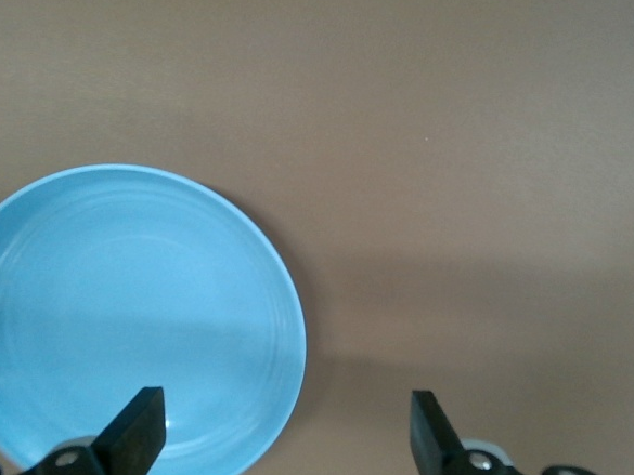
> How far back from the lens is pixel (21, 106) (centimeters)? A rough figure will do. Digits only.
24
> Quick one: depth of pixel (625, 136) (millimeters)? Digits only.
237
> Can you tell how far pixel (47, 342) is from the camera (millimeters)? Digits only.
247
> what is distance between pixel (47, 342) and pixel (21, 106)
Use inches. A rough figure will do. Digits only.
5
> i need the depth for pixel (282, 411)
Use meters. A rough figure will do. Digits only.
0.24
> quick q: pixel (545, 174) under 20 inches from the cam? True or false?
True
